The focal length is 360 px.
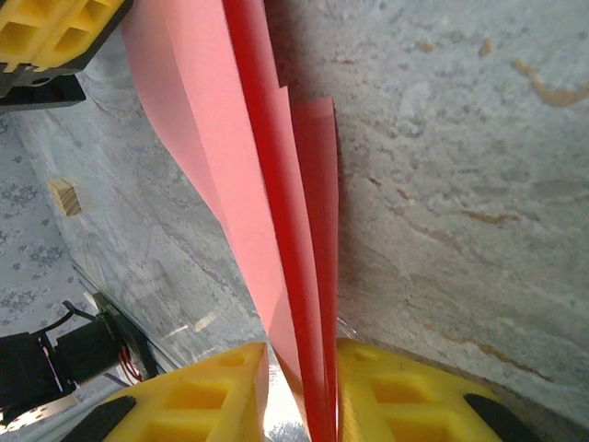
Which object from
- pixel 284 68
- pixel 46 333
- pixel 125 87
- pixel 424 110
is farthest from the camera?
pixel 46 333

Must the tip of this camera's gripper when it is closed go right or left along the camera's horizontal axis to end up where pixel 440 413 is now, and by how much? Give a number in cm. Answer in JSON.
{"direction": "right", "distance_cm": 2.3}

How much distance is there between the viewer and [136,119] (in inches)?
6.46

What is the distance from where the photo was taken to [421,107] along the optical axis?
62mm

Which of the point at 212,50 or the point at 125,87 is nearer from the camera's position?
the point at 212,50

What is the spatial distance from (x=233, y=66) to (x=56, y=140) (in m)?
0.344

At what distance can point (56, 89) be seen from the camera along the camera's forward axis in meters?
0.142

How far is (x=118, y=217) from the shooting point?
0.853 feet

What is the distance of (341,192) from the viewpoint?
83 mm

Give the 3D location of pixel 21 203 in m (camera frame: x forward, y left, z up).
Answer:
(0.607, 0.468, 0.031)

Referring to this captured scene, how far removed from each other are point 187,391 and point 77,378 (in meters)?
0.405

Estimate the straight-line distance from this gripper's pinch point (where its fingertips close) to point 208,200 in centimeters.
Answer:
6.5

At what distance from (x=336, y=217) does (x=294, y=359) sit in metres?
0.035

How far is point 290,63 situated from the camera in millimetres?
81

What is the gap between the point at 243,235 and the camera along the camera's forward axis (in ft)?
0.296

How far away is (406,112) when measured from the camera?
6.4 cm

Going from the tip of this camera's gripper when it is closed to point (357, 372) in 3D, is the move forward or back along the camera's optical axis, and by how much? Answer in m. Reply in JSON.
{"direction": "back", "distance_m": 0.020}

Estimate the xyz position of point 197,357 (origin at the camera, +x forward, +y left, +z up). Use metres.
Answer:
(0.233, 0.064, -0.089)

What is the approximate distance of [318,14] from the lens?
2.77 inches

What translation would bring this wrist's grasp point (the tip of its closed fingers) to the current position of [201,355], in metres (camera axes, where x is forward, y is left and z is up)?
(0.132, 0.061, -0.049)

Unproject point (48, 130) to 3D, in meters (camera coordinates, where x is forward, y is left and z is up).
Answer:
(0.352, 0.245, 0.090)

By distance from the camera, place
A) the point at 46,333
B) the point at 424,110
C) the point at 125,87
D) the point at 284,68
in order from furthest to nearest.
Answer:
1. the point at 46,333
2. the point at 125,87
3. the point at 284,68
4. the point at 424,110

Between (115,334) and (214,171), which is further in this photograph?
(115,334)

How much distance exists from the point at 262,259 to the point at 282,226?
1.2cm

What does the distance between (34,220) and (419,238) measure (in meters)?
0.730

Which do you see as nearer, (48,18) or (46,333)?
(48,18)

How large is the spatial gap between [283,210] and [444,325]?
1.64 inches
